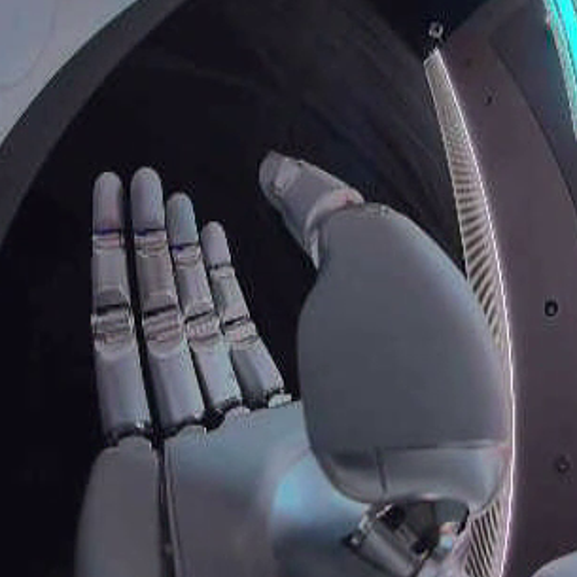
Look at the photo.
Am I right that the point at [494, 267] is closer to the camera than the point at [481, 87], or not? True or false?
true
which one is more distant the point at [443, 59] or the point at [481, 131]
point at [443, 59]
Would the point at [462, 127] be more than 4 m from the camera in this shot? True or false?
false
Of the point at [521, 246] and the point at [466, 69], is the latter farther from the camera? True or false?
true
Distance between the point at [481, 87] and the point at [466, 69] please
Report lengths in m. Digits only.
0.37
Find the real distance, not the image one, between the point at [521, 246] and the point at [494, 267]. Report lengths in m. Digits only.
0.24
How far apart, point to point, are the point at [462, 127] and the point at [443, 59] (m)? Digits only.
1.05
